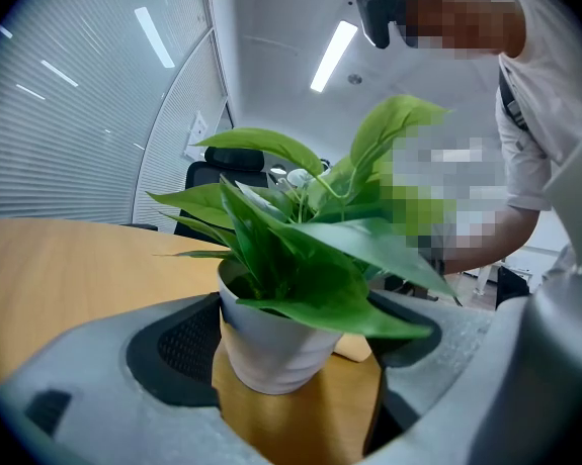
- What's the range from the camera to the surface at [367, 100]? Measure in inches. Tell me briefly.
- 85.9 inches, roughly.
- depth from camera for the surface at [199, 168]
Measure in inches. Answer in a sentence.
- The surface at [199, 168] sits about 31.2 inches away.
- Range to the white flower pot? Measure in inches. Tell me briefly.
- Depth: 3.3 inches.
